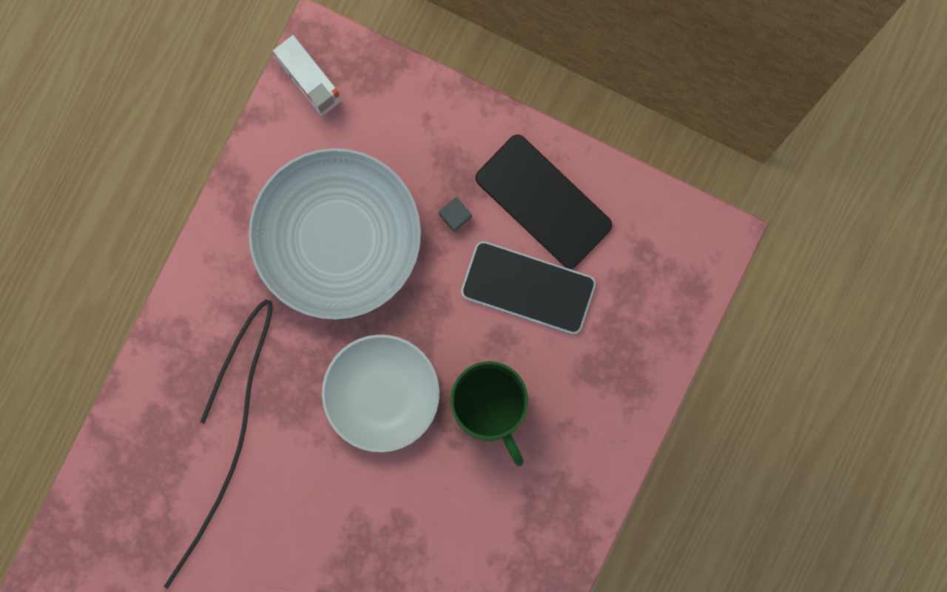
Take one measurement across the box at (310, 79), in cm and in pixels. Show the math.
True span: about 9.0 cm
Opposite edges: (282, 43), (332, 107)
Span in the image = sqrt((332 - 282)^2 + (107 - 43)^2) = 81 px
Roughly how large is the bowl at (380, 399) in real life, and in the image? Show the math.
True span: about 13.0 cm
Opposite edges: (380, 334), (380, 451)
Span in the image = 451 - 334 = 117 px
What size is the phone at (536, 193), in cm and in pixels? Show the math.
True span: about 15.4 cm
Opposite edges: (494, 154), (593, 248)
Span in the image = sqrt((593 - 494)^2 + (248 - 154)^2) = 137 px
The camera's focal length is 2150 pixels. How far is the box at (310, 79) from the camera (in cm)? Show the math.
Distance = focal length * true span / span in the image = 2150 * 9.0 / 81 = 238.9 cm
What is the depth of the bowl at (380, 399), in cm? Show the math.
Distance = focal length * true span / span in the image = 2150 * 13.0 / 117 = 238.9 cm
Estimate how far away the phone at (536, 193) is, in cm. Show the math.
Distance = focal length * true span / span in the image = 2150 * 15.4 / 137 = 241.7 cm
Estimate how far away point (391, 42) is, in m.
2.456
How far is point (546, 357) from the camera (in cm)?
242.3
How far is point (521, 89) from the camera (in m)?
3.319
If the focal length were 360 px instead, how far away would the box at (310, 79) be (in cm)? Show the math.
Distance = focal length * true span / span in the image = 360 * 9.0 / 81 = 40.0 cm
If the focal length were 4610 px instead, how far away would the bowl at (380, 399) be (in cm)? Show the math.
Distance = focal length * true span / span in the image = 4610 * 13.0 / 117 = 512.2 cm
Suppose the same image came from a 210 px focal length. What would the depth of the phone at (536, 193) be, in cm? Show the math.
Distance = focal length * true span / span in the image = 210 * 15.4 / 137 = 23.6 cm
